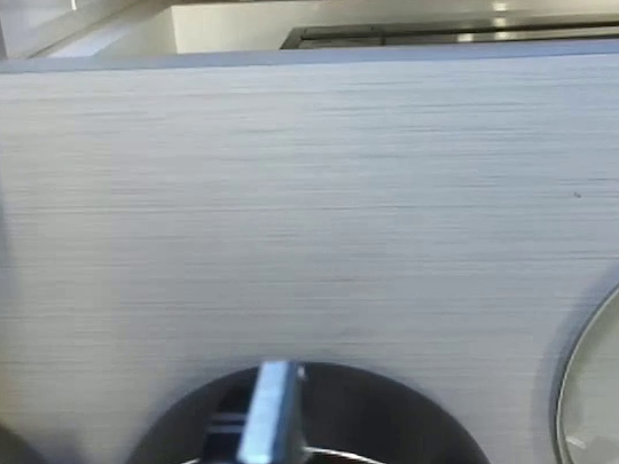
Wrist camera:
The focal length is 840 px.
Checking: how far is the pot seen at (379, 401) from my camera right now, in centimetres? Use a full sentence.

Along the camera's viewing axis, the pot seen at (379, 401) is 46.2 centimeters out.

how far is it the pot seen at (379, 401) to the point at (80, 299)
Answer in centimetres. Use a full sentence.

The distance separating the pot seen at (379, 401) and the point at (80, 299) is roughly 19.1 centimeters.

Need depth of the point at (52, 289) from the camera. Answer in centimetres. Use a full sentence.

The camera is separated from the point at (52, 289) by 51.4 centimeters.

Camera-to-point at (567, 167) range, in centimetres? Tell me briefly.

The point at (567, 167) sits 44.8 centimeters from the camera.

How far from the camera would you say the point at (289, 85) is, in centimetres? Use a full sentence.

Relative to the camera, the point at (289, 85) sits at a depth of 45.4 centimeters.

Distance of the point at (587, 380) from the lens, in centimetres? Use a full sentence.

Measured from the camera, the point at (587, 380) is 49.2 centimeters away.

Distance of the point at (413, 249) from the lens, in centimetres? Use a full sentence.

From where the picture was taken, the point at (413, 249) is about 47.6 centimeters away.

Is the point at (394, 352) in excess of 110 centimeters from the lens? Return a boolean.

False

